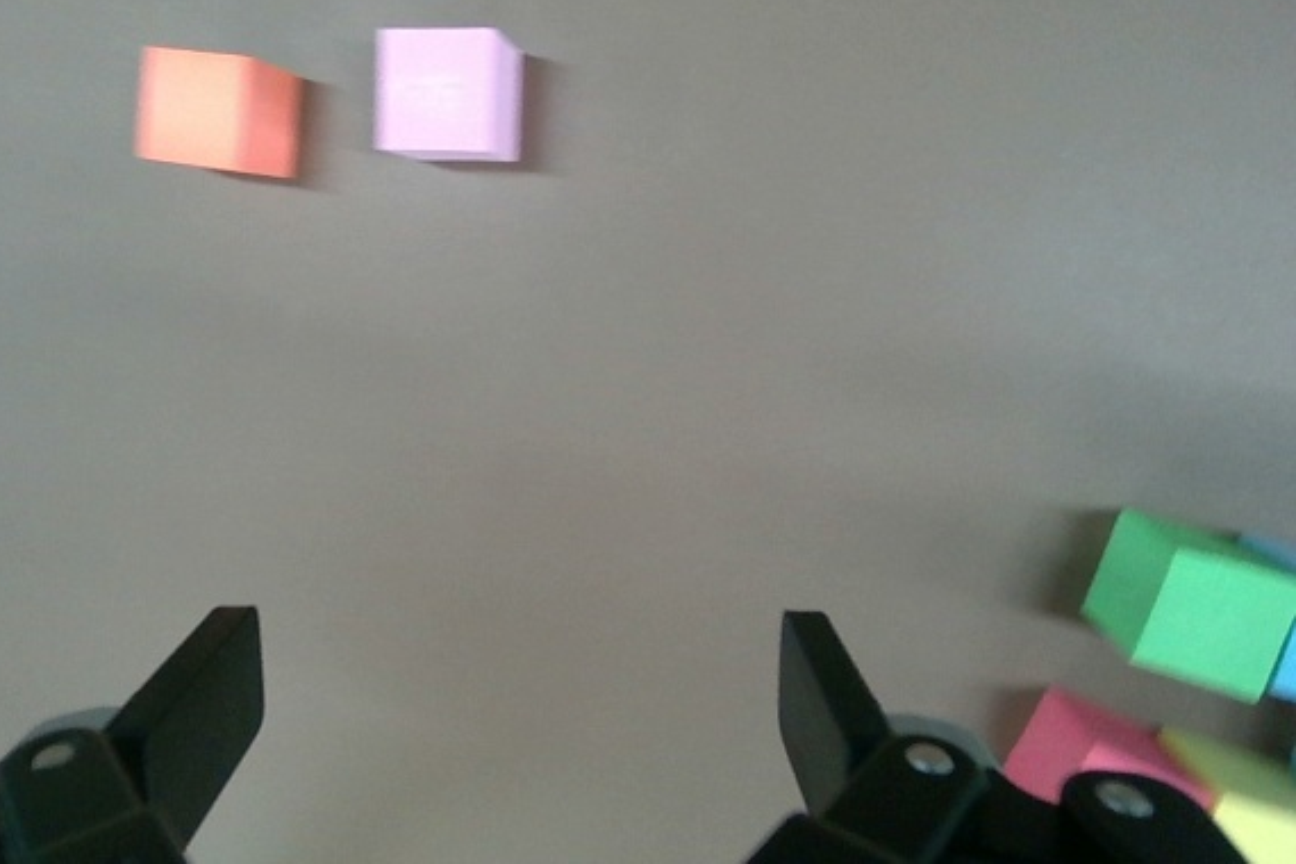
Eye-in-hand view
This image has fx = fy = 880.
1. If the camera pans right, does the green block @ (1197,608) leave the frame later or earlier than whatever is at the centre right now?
later
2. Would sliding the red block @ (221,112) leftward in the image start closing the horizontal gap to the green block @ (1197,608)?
no
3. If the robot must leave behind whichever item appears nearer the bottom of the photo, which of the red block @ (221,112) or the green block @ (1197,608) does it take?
the red block
